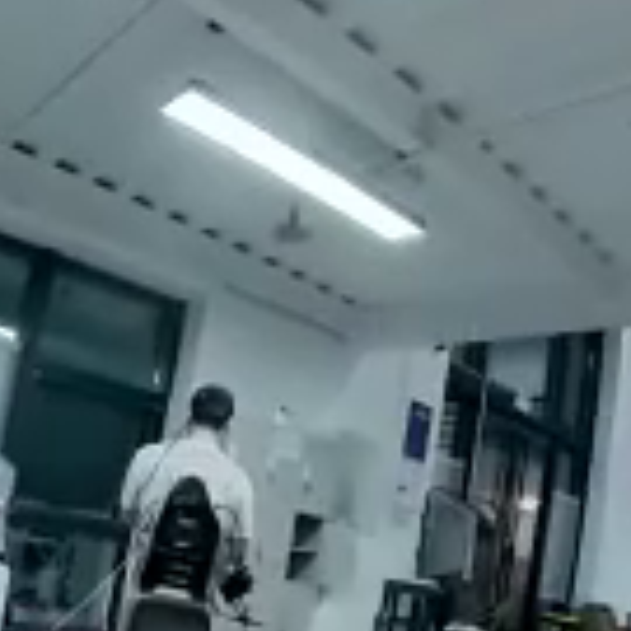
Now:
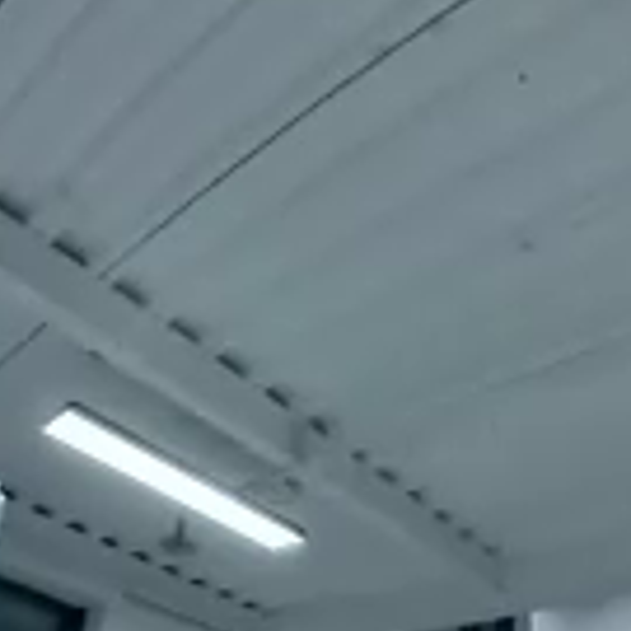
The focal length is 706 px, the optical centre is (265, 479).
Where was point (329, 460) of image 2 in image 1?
[455, 148]
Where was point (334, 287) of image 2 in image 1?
out of view
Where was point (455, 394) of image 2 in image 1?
[596, 89]
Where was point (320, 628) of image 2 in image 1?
[416, 327]
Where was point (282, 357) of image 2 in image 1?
[417, 35]
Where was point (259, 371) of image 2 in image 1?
[390, 49]
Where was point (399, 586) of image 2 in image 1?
[504, 287]
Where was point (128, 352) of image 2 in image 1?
[251, 24]
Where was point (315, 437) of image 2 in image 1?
[443, 122]
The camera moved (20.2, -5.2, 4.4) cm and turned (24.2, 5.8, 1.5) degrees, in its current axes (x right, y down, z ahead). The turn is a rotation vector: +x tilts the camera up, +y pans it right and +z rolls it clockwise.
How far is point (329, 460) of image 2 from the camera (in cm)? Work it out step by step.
Same point in image 1: (455, 148)
Lens distortion: too large to triangulate
Depth ≈ 336.9 cm
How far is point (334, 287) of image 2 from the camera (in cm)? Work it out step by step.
Same point in image 1: out of view, so can't triangulate
Depth ≈ 254.1 cm
